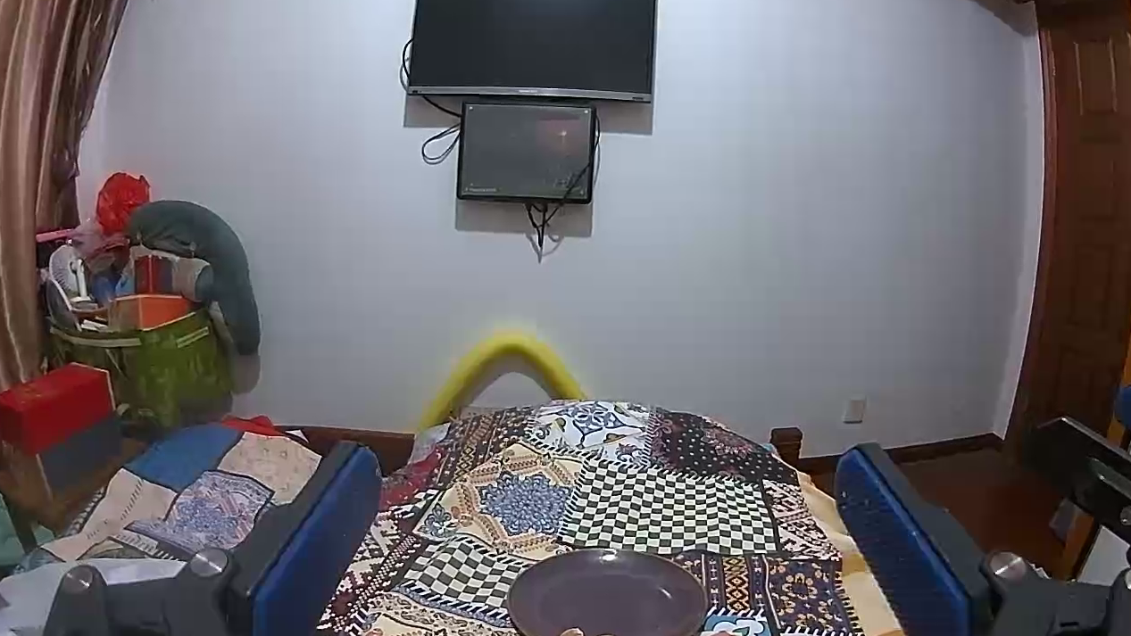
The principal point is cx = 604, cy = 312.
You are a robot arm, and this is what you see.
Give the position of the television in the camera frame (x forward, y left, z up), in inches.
58.2, 8.9, 29.8
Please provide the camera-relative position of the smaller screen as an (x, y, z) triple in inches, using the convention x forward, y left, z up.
60.3, 9.5, 15.6
